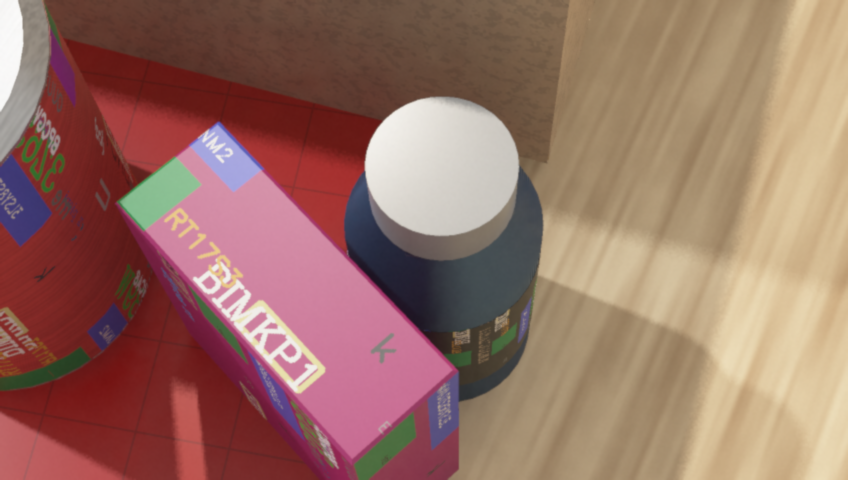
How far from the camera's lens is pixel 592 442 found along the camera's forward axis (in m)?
0.347

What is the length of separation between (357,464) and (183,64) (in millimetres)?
164

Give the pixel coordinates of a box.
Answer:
(295, 319)

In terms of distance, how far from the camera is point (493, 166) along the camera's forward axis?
0.271 m

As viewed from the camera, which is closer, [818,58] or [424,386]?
[424,386]

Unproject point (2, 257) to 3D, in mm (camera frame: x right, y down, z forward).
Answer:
(-87, 4, 287)

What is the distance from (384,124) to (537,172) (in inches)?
4.26

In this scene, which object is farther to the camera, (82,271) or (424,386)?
(82,271)

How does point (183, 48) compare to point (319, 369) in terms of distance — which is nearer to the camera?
point (319, 369)

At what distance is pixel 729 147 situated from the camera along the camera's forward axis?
1.238 ft

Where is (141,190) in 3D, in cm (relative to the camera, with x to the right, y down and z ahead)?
(-5.7, -1.0, 28.2)

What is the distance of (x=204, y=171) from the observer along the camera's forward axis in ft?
0.929

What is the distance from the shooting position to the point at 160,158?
1.246ft

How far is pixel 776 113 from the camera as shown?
38.1cm

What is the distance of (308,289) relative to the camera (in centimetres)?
27.3

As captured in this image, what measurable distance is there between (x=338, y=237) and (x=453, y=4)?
0.266ft

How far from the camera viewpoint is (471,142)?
10.75 inches

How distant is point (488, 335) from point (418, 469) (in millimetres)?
34
